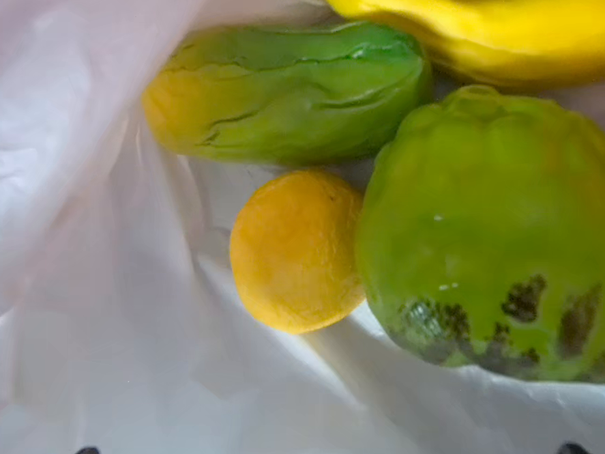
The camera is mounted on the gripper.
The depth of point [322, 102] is 141 millimeters.
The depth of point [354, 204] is 154 millimeters.
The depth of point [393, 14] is 146 millimeters.
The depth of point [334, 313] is 156 millimeters.
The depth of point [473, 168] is 109 millimeters.
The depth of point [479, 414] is 164 millimeters.
